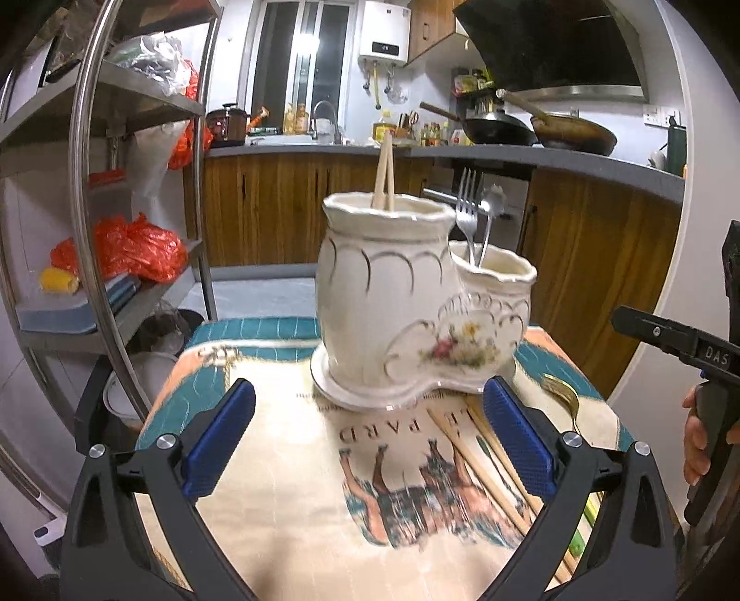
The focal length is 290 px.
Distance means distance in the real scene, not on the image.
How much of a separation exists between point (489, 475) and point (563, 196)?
0.58m

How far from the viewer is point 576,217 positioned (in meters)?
0.45

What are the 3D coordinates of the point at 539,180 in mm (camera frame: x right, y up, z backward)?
(406, 289, -533)

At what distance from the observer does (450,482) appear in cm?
15.8

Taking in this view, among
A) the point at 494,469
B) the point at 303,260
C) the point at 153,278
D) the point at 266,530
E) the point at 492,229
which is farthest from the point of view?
the point at 303,260

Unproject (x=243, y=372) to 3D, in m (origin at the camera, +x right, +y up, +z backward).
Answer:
(-0.109, -0.061, -0.233)

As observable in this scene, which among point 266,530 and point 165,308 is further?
point 165,308

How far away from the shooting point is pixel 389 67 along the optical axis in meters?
1.56

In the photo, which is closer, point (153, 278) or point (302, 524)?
point (302, 524)

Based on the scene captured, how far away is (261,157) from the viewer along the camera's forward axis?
4.251ft

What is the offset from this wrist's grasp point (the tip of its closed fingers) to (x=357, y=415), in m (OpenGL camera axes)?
(-0.007, -0.052, -0.079)

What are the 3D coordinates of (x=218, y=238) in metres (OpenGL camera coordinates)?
(-0.844, 0.373, -1.444)

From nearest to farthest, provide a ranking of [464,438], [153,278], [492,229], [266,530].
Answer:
[266,530] < [464,438] < [153,278] < [492,229]

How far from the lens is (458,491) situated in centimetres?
15.1

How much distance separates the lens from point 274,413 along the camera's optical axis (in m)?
0.20

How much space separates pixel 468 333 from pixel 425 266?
0.07 meters

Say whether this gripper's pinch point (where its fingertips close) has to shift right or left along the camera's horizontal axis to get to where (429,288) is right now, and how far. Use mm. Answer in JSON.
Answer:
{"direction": "right", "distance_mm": 37}

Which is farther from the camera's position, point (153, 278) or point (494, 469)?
point (153, 278)

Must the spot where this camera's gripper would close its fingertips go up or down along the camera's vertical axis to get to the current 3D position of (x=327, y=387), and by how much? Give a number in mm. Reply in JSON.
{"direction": "down", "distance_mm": 28}

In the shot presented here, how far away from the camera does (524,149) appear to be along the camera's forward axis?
1.732ft

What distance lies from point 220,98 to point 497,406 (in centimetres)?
215.1

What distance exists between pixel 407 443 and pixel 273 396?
112 mm

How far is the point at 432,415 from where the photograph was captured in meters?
0.21

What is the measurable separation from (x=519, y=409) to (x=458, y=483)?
11.2 centimetres

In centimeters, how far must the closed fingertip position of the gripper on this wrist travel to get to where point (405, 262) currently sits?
6.4

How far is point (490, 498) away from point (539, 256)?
58.5cm

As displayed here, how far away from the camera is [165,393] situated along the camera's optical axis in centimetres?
20.0
